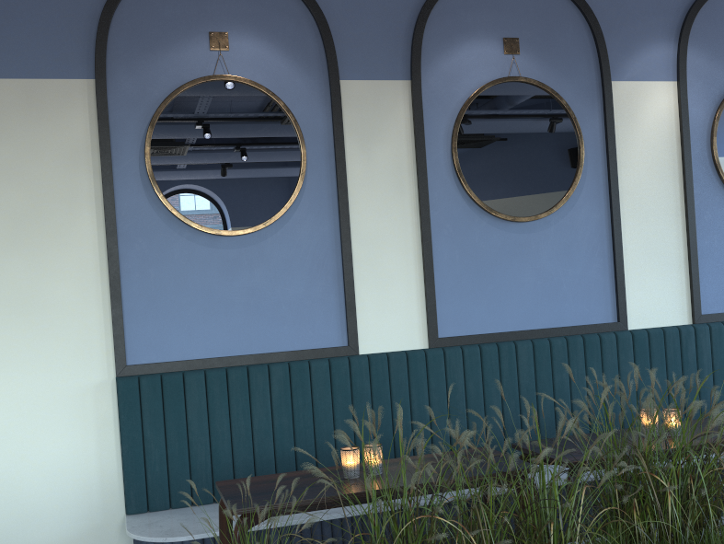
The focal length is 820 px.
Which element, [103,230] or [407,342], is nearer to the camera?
[103,230]

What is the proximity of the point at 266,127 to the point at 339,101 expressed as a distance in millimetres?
440

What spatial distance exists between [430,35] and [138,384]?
2534 millimetres

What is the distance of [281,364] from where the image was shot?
14.2 ft

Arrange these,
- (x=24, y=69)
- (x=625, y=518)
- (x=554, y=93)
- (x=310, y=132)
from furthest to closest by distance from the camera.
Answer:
(x=554, y=93)
(x=310, y=132)
(x=24, y=69)
(x=625, y=518)

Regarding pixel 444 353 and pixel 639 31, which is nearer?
pixel 444 353

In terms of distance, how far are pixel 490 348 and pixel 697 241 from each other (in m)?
1.61

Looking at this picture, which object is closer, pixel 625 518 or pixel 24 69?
pixel 625 518

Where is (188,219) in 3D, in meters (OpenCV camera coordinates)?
(-0.91, -0.27, 4.27)

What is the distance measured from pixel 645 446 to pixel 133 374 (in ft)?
8.50

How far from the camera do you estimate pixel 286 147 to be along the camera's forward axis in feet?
14.6

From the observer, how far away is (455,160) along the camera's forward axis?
472 centimetres

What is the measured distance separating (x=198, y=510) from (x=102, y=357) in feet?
3.02

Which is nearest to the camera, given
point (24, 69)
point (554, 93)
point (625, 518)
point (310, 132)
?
point (625, 518)

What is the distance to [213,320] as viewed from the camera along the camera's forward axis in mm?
4316

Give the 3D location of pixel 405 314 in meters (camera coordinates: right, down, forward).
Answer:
(0.25, 0.24, 4.62)

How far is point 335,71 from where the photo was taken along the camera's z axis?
14.9ft

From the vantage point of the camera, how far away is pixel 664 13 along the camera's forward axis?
17.0ft

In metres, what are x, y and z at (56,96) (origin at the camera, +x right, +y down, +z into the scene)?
(-1.54, -0.89, 4.14)

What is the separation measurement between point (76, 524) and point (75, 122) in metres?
2.04

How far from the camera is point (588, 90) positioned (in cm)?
502

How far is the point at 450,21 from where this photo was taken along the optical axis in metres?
4.77

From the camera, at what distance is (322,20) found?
453cm
